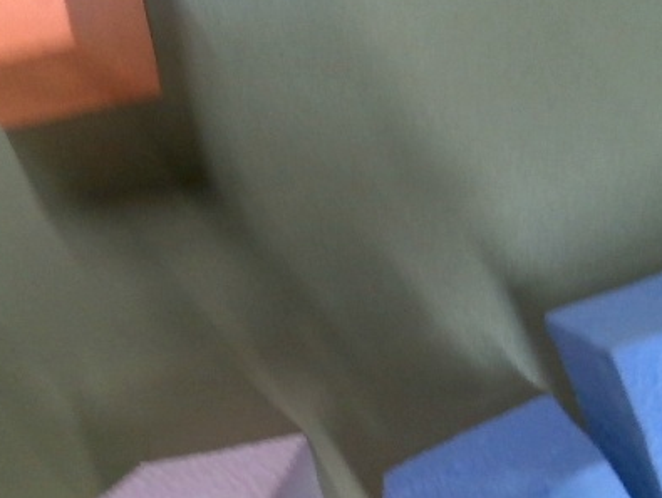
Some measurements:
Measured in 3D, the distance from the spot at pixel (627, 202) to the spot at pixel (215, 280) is 5 inches.
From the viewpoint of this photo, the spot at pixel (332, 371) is 8 inches away.
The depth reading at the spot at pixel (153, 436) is 8 inches.
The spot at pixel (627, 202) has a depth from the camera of 8 inches.
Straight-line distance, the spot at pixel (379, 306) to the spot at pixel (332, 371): 1 inch.
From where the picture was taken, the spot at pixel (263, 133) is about 8 inches away.
